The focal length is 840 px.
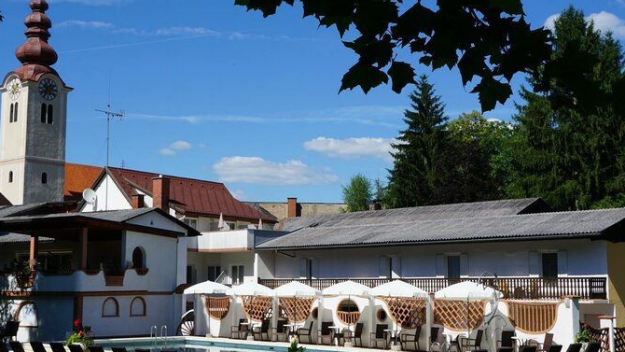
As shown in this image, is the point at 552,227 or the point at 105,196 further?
the point at 105,196

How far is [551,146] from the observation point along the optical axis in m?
56.3

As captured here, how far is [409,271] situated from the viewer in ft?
119

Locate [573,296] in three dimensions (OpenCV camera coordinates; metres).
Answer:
(8.60, 3.98, 28.12)

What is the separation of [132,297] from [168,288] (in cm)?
236

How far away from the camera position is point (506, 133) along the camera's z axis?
73108mm

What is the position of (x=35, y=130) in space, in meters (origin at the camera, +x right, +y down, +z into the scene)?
(-23.71, -3.92, 70.75)

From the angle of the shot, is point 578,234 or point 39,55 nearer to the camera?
point 578,234

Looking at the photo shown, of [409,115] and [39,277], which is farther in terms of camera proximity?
[409,115]

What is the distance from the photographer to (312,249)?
39476 millimetres

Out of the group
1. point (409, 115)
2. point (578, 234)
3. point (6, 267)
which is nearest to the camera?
point (578, 234)

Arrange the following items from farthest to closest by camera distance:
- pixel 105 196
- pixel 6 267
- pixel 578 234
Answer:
pixel 105 196 > pixel 6 267 > pixel 578 234

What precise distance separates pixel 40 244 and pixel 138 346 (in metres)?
11.7

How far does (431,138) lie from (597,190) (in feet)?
46.0

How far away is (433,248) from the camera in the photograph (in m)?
35.6

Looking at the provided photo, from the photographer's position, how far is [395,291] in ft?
97.2

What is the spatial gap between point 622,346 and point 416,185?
121 ft

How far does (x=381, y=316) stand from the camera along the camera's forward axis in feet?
107

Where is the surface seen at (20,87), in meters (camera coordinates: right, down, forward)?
(-25.00, -7.58, 70.50)

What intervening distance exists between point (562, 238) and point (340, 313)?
871 centimetres

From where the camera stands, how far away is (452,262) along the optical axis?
35.4 m

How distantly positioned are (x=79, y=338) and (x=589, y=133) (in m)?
41.0

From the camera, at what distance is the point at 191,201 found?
54.4 meters
